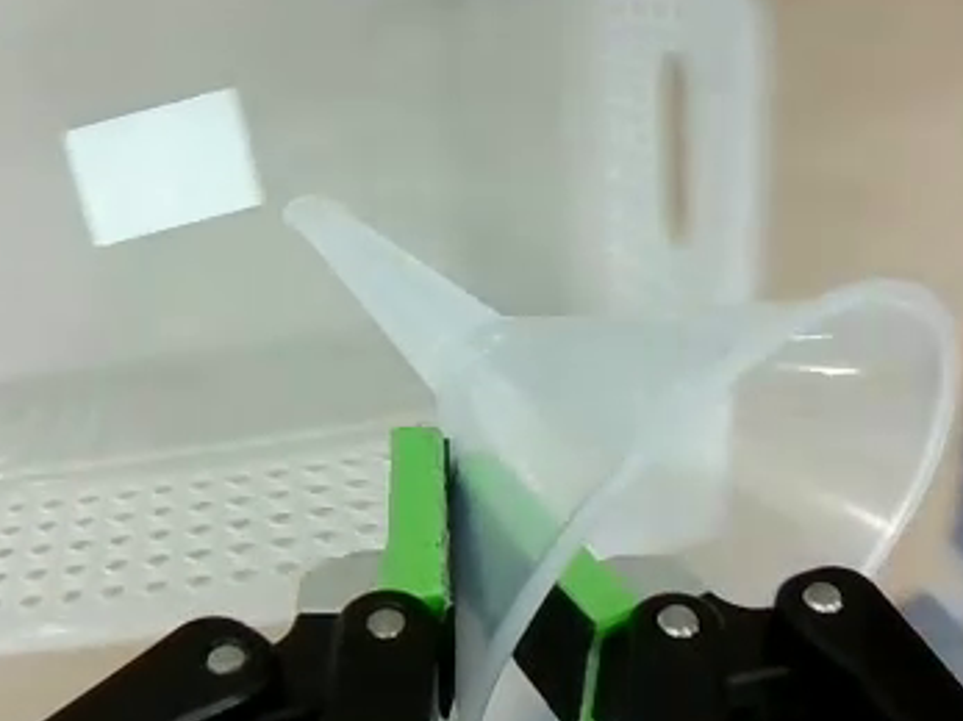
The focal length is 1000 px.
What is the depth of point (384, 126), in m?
0.29
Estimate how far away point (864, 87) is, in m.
0.32
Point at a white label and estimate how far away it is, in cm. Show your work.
Pixel: (159, 164)
Edges: (75, 191), (247, 146)
Span in the image = √((247 - 75)² + (191 - 146)²) = 178 px
Physical span ≈ 5.3 cm
Depth = focal length × physical span / span in the image = 1000 × 5.3 / 178 = 29.8 cm
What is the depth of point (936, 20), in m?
0.32
